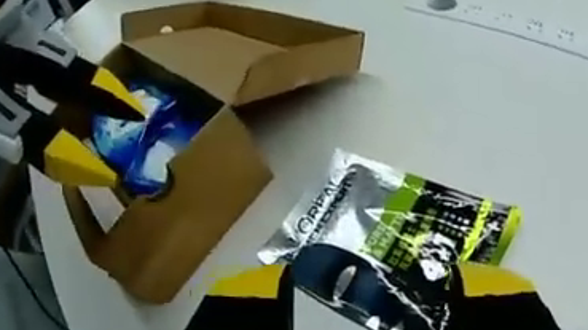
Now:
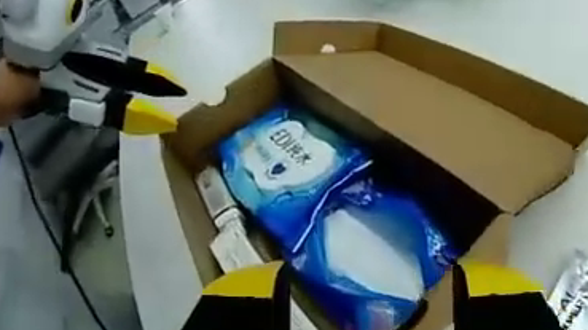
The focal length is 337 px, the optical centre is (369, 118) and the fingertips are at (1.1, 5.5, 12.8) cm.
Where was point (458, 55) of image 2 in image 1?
[260, 15]
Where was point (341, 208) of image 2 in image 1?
[159, 139]
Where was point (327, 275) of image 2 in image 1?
[136, 178]
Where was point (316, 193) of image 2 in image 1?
[144, 132]
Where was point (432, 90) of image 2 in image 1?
[237, 45]
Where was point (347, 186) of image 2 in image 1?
[163, 123]
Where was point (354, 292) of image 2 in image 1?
[151, 185]
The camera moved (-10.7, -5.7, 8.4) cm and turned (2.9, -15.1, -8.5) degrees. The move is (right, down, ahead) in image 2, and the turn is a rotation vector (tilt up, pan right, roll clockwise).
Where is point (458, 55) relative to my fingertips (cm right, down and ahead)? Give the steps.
In image 1: (260, 15)
Lens distortion: too large to triangulate
Estimated depth ~ 34.7 cm
Right of the camera ~ 9.4 cm
Down from the camera ~ -6.8 cm
From the fingertips = (right, down, depth) - fingertips = (9.4, -6.8, 34.7) - (1.1, 5.5, 12.8) = (8.3, -12.3, 21.9) cm
Is that point where the fingertips would close? no
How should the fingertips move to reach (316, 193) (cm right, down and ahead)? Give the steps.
In image 1: (144, 132)
Lens distortion: too large to triangulate
Estimated depth ~ 25.4 cm
Right of the camera ~ -4.1 cm
Down from the camera ~ 5.8 cm
From the fingertips = (right, down, depth) - fingertips = (-4.1, 5.8, 25.4) - (1.1, 5.5, 12.8) = (-5.2, 0.3, 12.6) cm
Is that point where the fingertips would close? no
